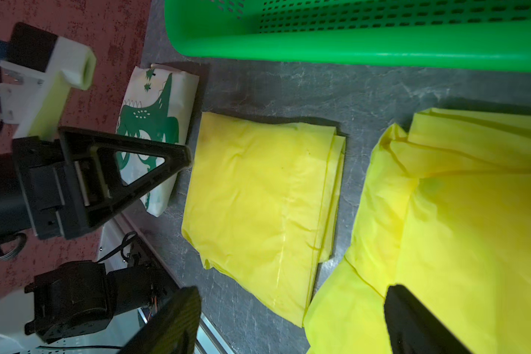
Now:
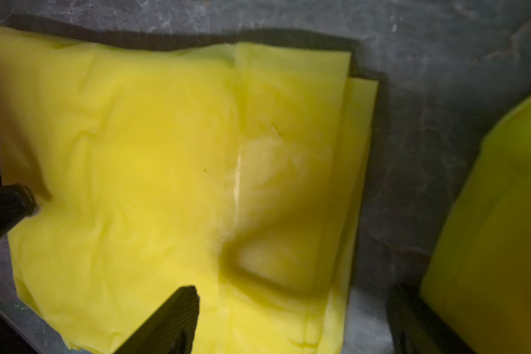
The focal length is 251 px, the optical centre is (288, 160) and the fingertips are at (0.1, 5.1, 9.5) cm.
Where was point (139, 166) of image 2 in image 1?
[256, 167]
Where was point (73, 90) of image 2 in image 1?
[236, 137]
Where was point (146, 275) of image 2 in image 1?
[249, 218]
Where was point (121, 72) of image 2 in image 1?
[256, 131]
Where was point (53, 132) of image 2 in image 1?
[224, 154]
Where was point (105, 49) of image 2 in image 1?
[251, 122]
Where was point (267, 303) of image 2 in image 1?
[301, 227]
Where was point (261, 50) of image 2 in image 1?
[306, 125]
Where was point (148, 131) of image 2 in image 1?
[262, 154]
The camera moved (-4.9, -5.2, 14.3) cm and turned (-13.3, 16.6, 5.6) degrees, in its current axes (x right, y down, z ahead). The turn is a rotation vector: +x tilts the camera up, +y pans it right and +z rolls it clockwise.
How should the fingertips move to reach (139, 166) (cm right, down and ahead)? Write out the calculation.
Same point in image 1: (256, 167)
Lens distortion: small
Without the rotation = (256, 167) rotated by (13.3, -16.6, -5.6) degrees = (173, 113)
Shift in y = 113 - 166 = -53 px
Pixels from centre = 113 - 160 = -47 px
Depth = (focal length * move down - pixels from centre * move ahead) / shift = (251 * (-5.2) - (-47) * 14.3) / (-53) = (-1305.2 - (-672.1)) / (-53) = -633.1 / (-53) = 11.9 cm
Right of the camera = (x - centre x) * depth / focal length = (139 - 288) * 11.9 / 251 = -7.1 cm
Down from the camera = (y - centre y) * depth / focal length = (166 - 160) * 11.9 / 251 = 0.3 cm
From the fingertips = (right, down, depth) - fingertips = (-7.1, 0.3, 11.9) - (0.1, 5.1, 9.5) = (-7.2, -4.8, 2.4) cm
Would the fingertips close on that exact spot? no
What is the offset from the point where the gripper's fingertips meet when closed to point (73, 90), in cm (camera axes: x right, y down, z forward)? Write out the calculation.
Same point in image 1: (236, 137)
Lens distortion: small
Without the rotation = (236, 137) rotated by (13.3, -16.6, -5.6) degrees = (142, 79)
Shift in x = 142 - 73 = 69 px
Pixels from centre = 142 - 288 = -146 px
Depth = (focal length * move right - pixels from centre * move ahead) / shift = (251 * (-4.9) - (-146) * 14.3) / 69 = (-1229.9 - (-2087.8)) / 69 = 857.9 / 69 = 12.4 cm
Right of the camera ≈ -10.6 cm
Down from the camera ≈ -3.2 cm
From the fingertips = (right, down, depth) - fingertips = (-10.6, -3.2, 12.4) - (0.1, 5.1, 9.5) = (-10.7, -8.3, 2.9) cm
Would the fingertips close on that exact spot? no
